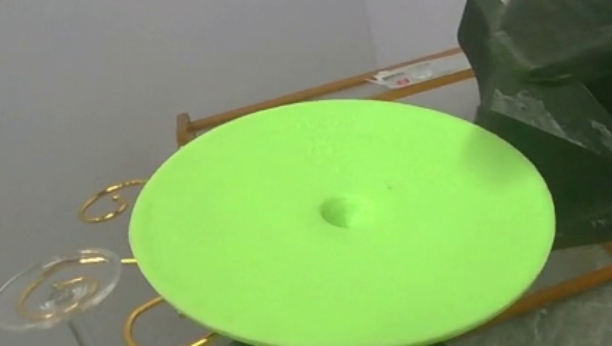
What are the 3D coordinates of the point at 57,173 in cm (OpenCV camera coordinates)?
(-25.9, 0.2, 69.1)

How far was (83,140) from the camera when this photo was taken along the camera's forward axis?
0.708m

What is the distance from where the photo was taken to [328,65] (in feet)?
3.165

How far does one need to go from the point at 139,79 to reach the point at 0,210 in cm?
20.7

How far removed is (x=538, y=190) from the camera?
110mm

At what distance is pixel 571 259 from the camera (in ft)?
2.571

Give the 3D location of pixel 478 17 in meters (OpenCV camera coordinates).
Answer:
(0.062, -0.055, 0.217)

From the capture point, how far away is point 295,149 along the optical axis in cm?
12.4

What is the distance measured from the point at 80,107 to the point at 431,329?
2.209 feet

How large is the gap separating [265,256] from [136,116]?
2.228 feet

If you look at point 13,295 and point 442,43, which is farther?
point 442,43

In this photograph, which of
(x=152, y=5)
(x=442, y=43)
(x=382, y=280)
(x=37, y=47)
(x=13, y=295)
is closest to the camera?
(x=382, y=280)

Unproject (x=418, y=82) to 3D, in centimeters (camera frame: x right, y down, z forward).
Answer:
(12.2, -9.7, 66.0)

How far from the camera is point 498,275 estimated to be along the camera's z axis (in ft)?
0.312

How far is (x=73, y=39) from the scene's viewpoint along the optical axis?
69.1cm

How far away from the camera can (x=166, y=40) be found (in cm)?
76.8

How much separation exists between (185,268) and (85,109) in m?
0.649

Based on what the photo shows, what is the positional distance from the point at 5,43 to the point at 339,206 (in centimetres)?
62.2

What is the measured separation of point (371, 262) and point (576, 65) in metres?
0.046

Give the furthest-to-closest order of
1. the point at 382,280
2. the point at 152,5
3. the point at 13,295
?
the point at 152,5 > the point at 13,295 > the point at 382,280

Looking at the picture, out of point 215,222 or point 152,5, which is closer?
point 215,222

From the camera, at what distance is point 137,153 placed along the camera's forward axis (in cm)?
75.4

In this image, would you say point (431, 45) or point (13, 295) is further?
point (431, 45)
